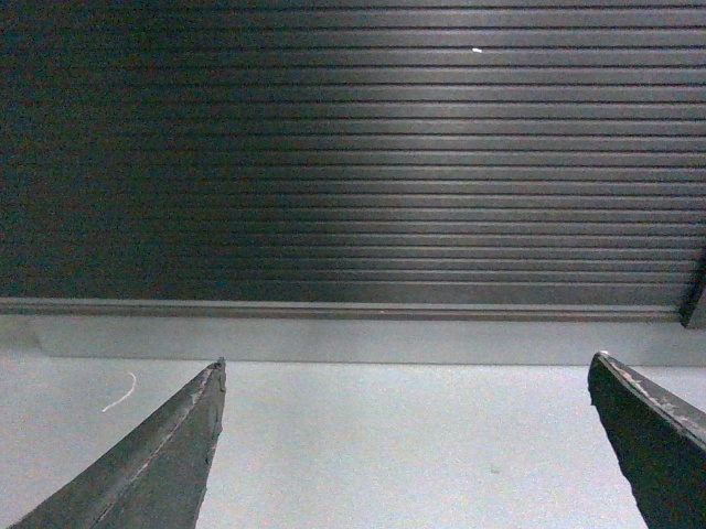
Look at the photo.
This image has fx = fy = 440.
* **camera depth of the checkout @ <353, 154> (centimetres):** 66.5
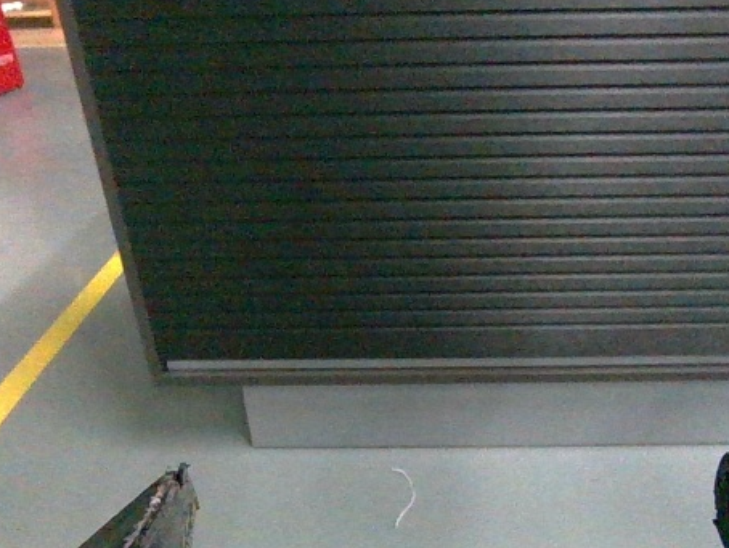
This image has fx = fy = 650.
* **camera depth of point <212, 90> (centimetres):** 66.5
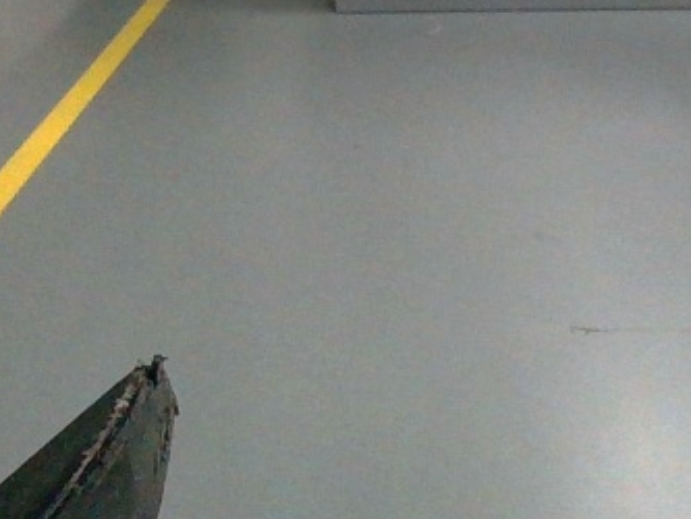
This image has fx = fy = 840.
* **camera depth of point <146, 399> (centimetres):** 9.6
